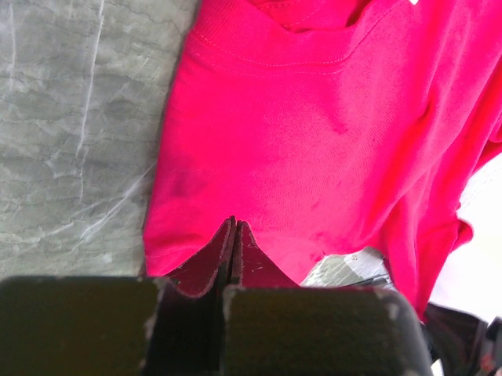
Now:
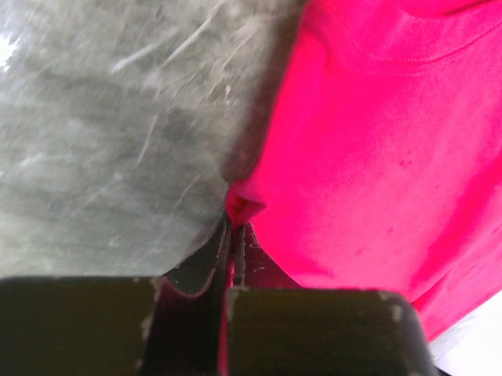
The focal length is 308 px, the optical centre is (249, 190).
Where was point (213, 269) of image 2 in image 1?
on the gripper
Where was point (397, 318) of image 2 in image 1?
on the gripper
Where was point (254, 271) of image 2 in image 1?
on the gripper
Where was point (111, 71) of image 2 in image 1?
out of view
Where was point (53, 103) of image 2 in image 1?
out of view
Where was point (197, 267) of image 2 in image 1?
on the gripper
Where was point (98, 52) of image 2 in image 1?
out of view
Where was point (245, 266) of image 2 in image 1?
on the gripper
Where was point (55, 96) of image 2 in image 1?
out of view
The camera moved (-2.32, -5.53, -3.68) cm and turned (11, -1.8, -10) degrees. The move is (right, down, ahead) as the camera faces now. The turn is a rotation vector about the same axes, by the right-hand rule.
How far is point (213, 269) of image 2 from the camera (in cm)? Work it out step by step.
Same point in image 1: it moves with the camera, so can't triangulate
Depth by eye ~ 8.6 cm
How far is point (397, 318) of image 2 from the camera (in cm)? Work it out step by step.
Same point in image 1: it moves with the camera, so can't triangulate
Depth by eye ~ 3.1 cm
